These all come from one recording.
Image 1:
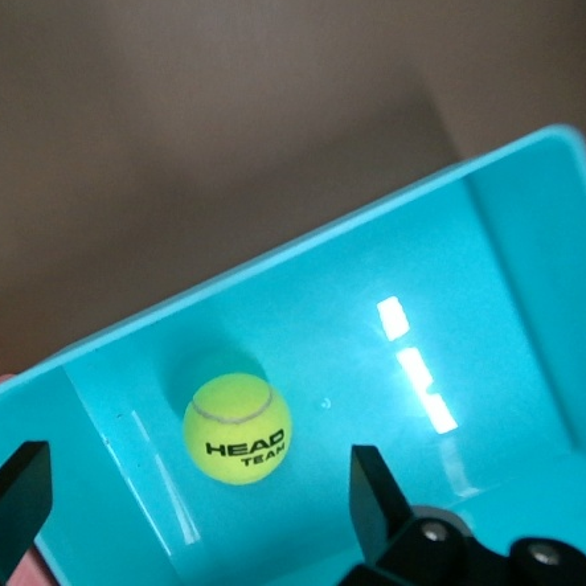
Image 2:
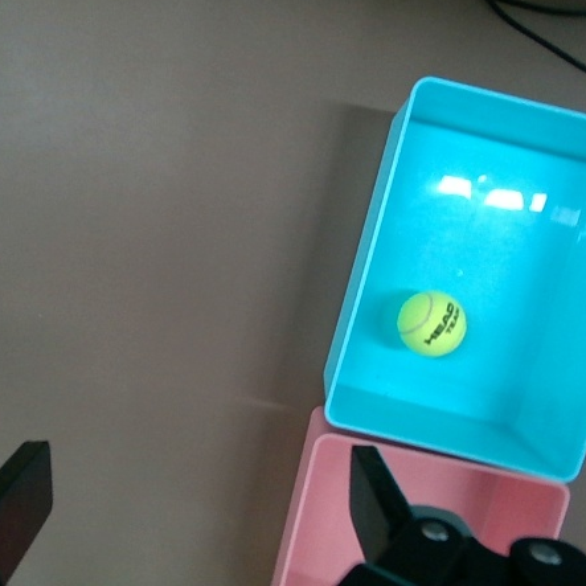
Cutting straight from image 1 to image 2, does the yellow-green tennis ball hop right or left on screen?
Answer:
right
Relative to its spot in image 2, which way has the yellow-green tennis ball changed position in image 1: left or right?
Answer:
left
